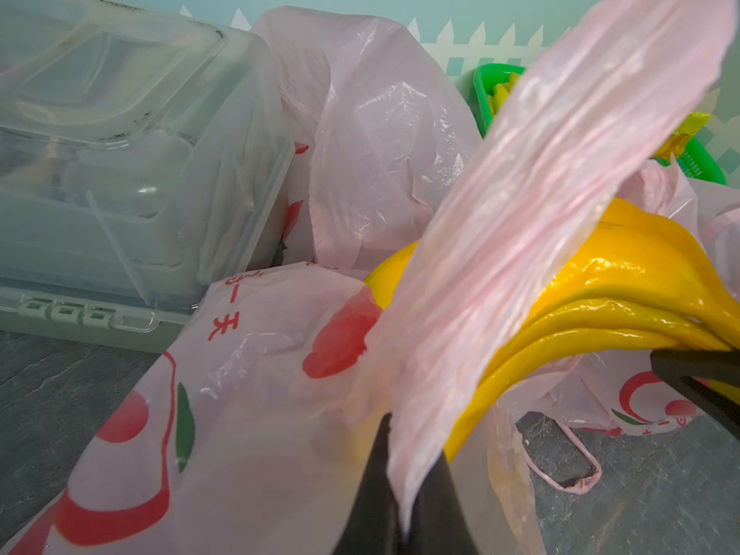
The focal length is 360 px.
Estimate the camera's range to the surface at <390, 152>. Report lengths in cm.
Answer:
around 28.8cm
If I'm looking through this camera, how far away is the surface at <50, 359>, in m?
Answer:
around 0.363m
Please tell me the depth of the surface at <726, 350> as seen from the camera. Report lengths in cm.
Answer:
around 15.9cm
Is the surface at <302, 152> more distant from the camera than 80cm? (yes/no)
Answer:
no
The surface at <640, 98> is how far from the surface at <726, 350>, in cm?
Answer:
around 18.0cm
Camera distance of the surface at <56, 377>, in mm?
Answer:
around 355mm
